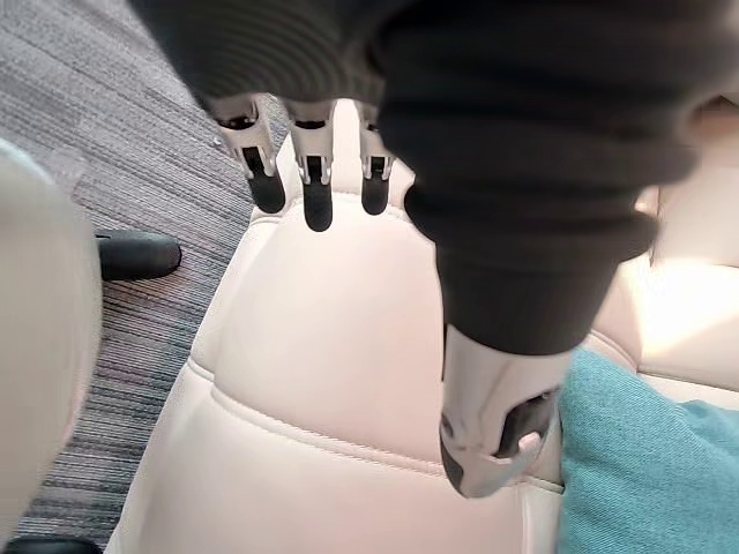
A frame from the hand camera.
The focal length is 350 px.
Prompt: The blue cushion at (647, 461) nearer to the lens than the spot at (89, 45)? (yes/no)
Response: Yes.

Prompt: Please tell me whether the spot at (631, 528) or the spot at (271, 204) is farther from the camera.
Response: spot at (631, 528)

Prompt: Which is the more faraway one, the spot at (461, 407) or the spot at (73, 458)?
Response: spot at (73, 458)

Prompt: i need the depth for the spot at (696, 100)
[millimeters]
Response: 48

